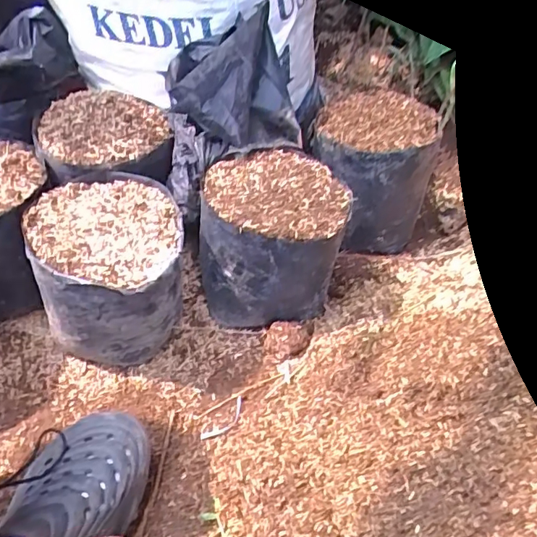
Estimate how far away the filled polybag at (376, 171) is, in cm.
70.3
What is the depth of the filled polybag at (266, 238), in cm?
62.2
